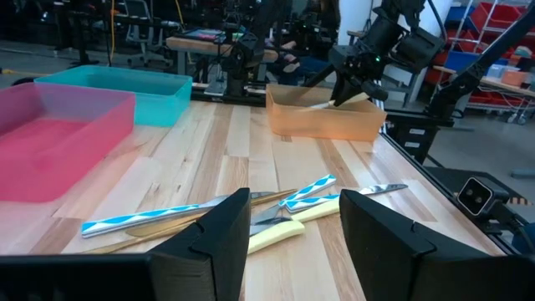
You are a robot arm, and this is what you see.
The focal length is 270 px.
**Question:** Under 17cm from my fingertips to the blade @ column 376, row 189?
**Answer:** nope

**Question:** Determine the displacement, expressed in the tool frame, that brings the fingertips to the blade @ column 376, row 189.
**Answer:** 15.3cm right, 14.0cm down, 27.7cm forward

